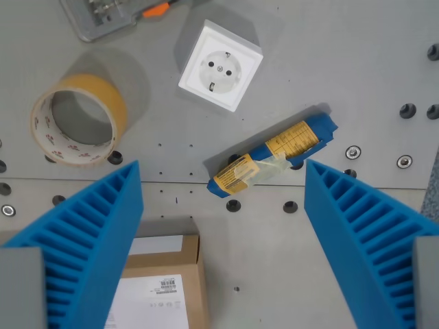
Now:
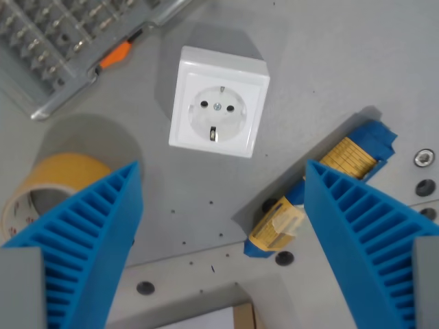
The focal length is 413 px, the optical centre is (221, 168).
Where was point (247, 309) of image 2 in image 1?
[195, 240]
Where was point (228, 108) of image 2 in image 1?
[227, 72]
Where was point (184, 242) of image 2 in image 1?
[160, 173]
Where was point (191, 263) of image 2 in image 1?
[161, 191]
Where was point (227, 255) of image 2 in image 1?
[191, 191]
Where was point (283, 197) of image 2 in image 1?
[247, 154]
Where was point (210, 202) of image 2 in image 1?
[190, 145]
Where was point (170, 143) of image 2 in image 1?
[179, 85]
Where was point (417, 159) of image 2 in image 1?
[348, 152]
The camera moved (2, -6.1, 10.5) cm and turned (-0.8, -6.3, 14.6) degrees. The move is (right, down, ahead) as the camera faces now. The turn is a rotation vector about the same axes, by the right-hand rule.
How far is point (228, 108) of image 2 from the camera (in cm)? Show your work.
In image 1: (227, 72)
Lens distortion: small
With the camera's turn undone = (227, 72) rotated by (0.8, 6.3, -14.6) degrees = (247, 61)
Shift in y = 61 - 108 = -47 px
Pixels from centre = 61 - 168 = -107 px
Depth = (focal length · move down - pixels from centre · move ahead) / shift = (413 · (-6.1) - (-107) · 10.5) / (-47) = (-2519.3 - (-1123.5)) / (-47) = -1395.8 / (-47) = 29.7 cm
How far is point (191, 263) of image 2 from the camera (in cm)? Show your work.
In image 1: (161, 191)
Lens distortion: small
With the camera's turn undone = (161, 191) rotated by (0.8, 6.3, -14.6) degrees = (213, 194)
Shift in y = 194 - 263 = -69 px
Pixels from centre = 194 - 168 = 26 px
Depth = (focal length · move down - pixels from centre · move ahead) / shift = (413 · (-6.1) - 26 · 10.5) / (-69) = (-2519.3 - 273) / (-69) = -2792.3 / (-69) = 40.5 cm
